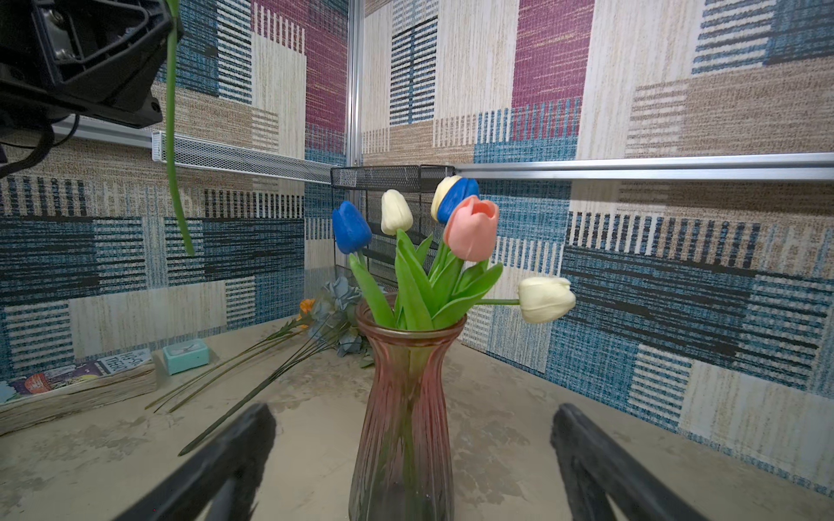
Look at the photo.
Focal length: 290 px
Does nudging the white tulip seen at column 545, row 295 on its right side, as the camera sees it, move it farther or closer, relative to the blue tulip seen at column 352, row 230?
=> closer
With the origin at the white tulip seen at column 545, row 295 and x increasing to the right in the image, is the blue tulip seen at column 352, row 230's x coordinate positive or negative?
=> negative
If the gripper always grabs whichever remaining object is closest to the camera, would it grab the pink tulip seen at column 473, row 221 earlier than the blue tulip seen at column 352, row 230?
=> yes
